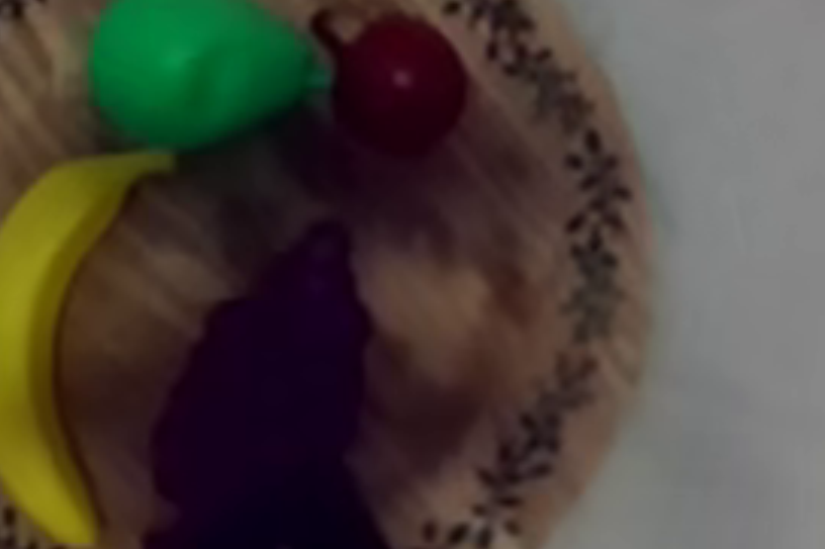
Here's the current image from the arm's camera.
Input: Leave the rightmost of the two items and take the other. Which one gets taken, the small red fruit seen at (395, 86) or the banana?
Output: The banana.
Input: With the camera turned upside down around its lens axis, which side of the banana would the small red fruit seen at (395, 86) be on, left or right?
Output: Left.
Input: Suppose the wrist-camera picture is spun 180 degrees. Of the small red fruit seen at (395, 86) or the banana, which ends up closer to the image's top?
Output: The banana.
